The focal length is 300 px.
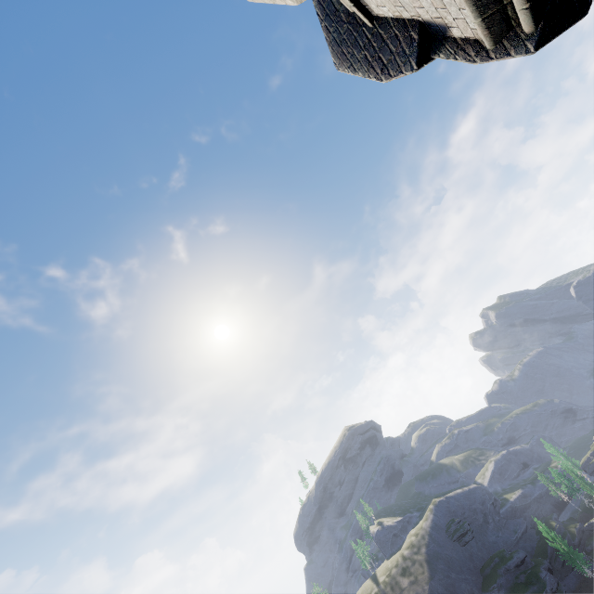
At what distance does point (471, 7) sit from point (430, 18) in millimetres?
788

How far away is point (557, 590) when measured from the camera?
67.5 meters

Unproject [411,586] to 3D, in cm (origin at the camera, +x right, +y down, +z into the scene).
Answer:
(3005, 7581, 7788)

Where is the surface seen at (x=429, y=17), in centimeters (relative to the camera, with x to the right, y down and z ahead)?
(156, -331, 351)

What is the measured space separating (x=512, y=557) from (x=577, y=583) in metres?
15.3

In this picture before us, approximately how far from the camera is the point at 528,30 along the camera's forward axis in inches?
120

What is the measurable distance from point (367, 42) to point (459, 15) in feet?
5.24

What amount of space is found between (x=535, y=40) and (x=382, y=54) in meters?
1.95

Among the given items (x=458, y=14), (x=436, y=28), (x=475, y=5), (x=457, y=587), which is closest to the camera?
(x=475, y=5)

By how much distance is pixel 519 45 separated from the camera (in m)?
3.23

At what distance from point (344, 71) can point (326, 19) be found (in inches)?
29.4

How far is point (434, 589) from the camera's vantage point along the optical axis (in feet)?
245

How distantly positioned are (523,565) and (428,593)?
24058 millimetres

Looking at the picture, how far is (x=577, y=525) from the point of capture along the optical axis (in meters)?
79.5

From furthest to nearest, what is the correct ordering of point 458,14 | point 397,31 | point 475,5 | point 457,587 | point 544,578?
point 457,587, point 544,578, point 397,31, point 458,14, point 475,5

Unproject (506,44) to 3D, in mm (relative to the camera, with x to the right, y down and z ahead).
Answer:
(2337, -2824, 3316)

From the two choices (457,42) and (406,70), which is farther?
(406,70)

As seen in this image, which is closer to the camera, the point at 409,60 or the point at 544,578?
the point at 409,60

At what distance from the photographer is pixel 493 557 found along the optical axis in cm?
7662

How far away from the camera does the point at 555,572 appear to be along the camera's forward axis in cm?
7575

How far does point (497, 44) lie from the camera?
3373 mm

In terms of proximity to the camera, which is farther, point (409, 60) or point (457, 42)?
point (409, 60)

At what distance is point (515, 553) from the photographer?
7362 cm
